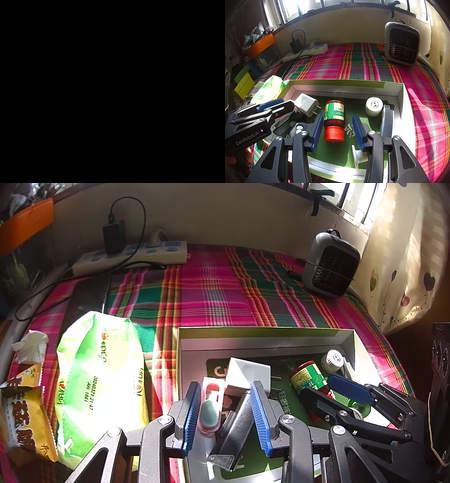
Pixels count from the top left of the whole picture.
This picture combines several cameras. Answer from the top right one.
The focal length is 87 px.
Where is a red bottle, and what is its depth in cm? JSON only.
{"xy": [334, 119], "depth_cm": 10.9}
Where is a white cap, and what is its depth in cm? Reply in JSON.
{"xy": [373, 106], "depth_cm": 12.2}
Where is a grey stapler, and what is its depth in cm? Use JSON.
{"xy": [387, 121], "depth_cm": 11.0}
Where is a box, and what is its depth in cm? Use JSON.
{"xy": [400, 98], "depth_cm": 12.8}
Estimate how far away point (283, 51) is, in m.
0.459
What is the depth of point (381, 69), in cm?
20.7
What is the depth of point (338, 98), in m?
0.166
